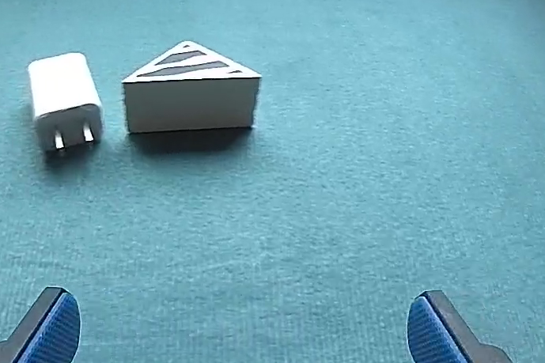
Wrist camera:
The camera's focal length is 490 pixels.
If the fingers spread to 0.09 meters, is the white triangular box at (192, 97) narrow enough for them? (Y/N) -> Y
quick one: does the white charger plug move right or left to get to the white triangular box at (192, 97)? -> Right
